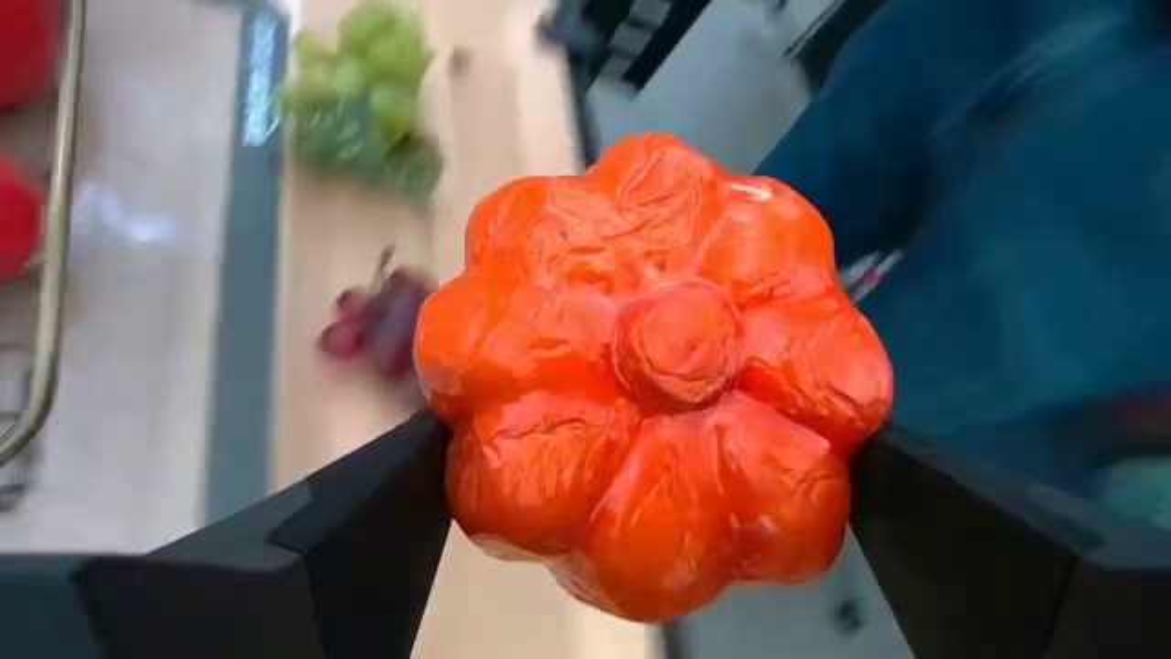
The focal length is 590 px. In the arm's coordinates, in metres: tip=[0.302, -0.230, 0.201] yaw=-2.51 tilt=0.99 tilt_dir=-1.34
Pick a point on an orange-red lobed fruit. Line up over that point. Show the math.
Orange-red lobed fruit: pixel (652, 367)
Spot straight below the gripper: (644, 438)
Error right in the picture ~ -0.017 m
Error up in the picture ~ -0.001 m
Picture right, in the arm's axes = (cos(yaw), sin(yaw)) = (cos(-2.51), sin(-2.51)) = (-0.807, -0.590)
Picture up, in the arm's axes = (-sin(yaw), cos(yaw)) = (0.590, -0.807)
Move = error right * picture right + error up * picture up = -0.017 * (-0.807, -0.590) + (-0.001) * (0.590, -0.807) = (0.013, 0.011) m
Goal = tip + move = (0.302, -0.230) + (0.013, 0.011) = (0.315, -0.219) m
Length of the move = sqrt(0.013**2 + 0.011**2) = 0.017 m
Lined up before moving (within 0.02 m)? 0.017 < 0.02, so yes
